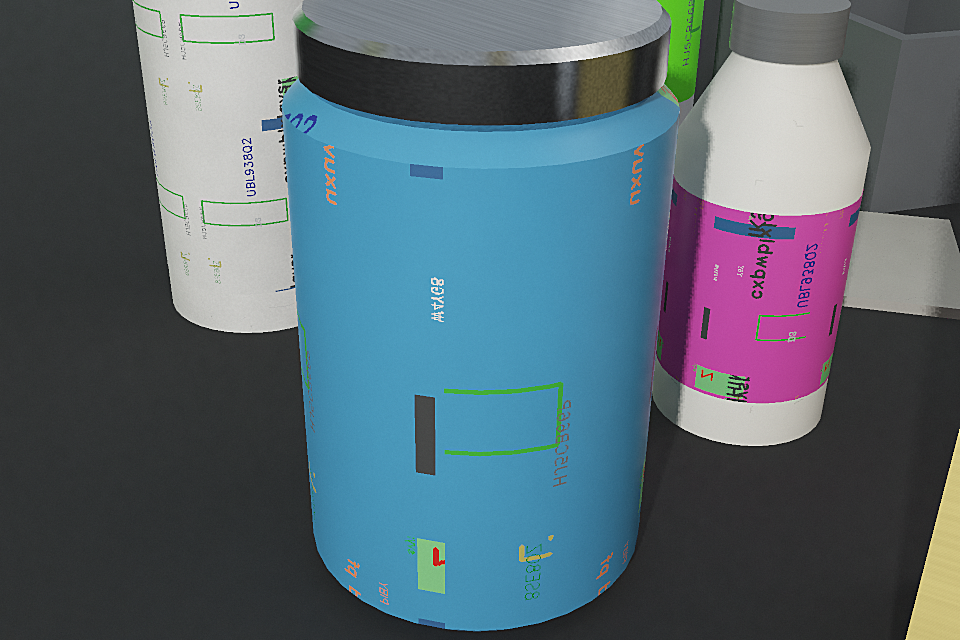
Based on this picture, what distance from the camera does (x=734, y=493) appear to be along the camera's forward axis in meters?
0.315

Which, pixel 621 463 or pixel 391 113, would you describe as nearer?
pixel 391 113

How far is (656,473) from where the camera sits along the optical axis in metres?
0.323

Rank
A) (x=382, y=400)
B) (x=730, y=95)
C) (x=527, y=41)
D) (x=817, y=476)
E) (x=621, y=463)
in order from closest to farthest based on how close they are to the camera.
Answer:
(x=527, y=41), (x=382, y=400), (x=621, y=463), (x=730, y=95), (x=817, y=476)

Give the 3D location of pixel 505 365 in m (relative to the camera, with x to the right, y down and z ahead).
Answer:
(0.005, 0.009, 0.226)

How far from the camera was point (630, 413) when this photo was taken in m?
0.252

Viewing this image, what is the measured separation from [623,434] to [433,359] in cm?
5.2

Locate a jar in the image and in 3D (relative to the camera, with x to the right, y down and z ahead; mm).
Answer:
[478, 294], at (0, -5, 218)

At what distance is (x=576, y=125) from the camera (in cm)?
21.2

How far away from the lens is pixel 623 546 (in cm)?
27.3

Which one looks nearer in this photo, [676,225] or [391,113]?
[391,113]

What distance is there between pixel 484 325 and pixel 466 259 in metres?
0.015

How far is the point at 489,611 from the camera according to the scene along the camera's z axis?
0.257 meters

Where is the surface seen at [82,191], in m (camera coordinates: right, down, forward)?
(-0.176, -0.057, 0.502)

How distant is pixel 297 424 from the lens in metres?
0.343

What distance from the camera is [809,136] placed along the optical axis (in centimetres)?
29.5

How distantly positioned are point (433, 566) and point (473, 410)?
0.141 feet

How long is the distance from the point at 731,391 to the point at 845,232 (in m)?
0.055
